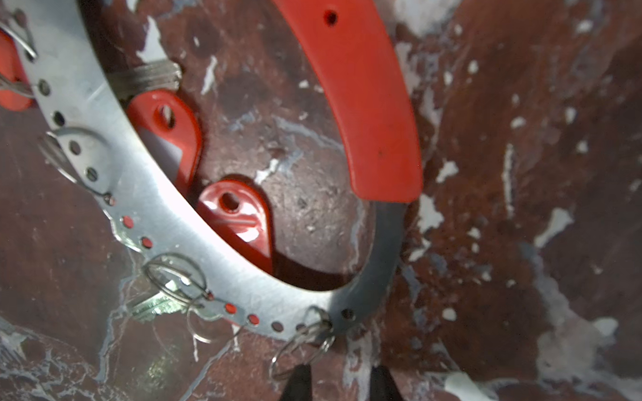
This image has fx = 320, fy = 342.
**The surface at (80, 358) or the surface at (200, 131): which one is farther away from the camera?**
The surface at (80, 358) is further away.

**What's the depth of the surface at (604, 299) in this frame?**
Roughly 2.9 in.

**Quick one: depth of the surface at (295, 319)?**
Its depth is about 3.9 in.

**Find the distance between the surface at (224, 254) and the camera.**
Maybe 3.8 in.

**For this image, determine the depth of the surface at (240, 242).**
Around 3.9 in.

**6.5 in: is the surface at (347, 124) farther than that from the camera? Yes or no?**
no

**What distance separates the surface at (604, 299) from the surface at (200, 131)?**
Close to 4.4 in.

